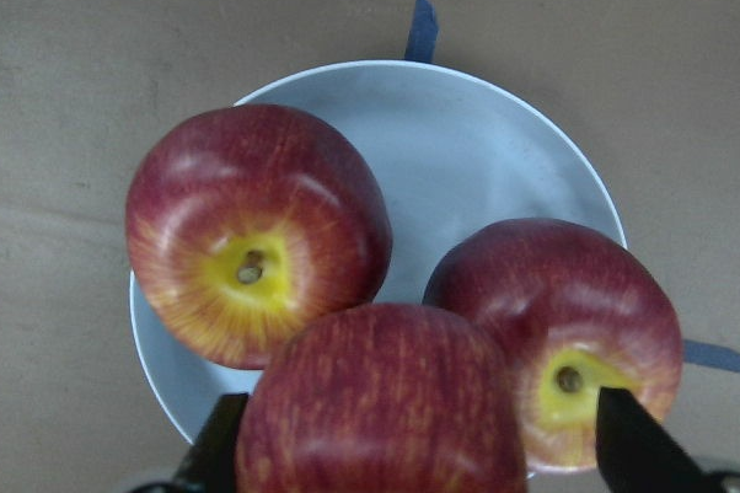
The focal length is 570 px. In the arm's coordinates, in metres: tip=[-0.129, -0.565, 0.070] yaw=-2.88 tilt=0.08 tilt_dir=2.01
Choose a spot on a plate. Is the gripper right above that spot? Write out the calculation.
Plate: pixel (462, 155)
Spot straight below the gripper: (406, 311)
Gap right in the picture ≈ 0.021 m
Gap up in the picture ≈ 0.064 m
Picture right, in the arm's axes = (cos(yaw), sin(yaw)) = (cos(-2.88), sin(-2.88)) = (-0.966, -0.259)
Picture up, in the arm's axes = (-sin(yaw), cos(yaw)) = (0.259, -0.966)
Move = gap right · picture right + gap up · picture up = 0.021 · (-0.966, -0.259) + 0.064 · (0.259, -0.966) = (-0.004, -0.067) m
New position = tip + move = (-0.129, -0.565) + (-0.004, -0.067) = (-0.133, -0.632) m
Length of the move = √((-0.004)² + (-0.067)²) = 0.067 m
Lined up (within 0.02 m)? 0.067 ≥ 0.02, so no
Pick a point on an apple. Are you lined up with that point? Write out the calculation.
Apple: pixel (259, 234)
Spot straight below the gripper: (406, 311)
Gap right in the picture ≈ -0.041 m
Gap up in the picture ≈ 0.050 m
Picture right, in the arm's axes = (cos(yaw), sin(yaw)) = (cos(-2.88), sin(-2.88)) = (-0.966, -0.259)
Picture up, in the arm's axes = (-sin(yaw), cos(yaw)) = (0.259, -0.966)
Move = gap right · picture right + gap up · picture up = -0.041 · (-0.966, -0.259) + 0.050 · (0.259, -0.966) = (0.053, -0.038) m
New position = tip + move = (-0.129, -0.565) + (0.053, -0.038) = (-0.076, -0.603) m
Length of the move = √(0.053² + (-0.038)²) = 0.065 m
Lined up (within 0.02 m)? 0.065 ≥ 0.02, so no
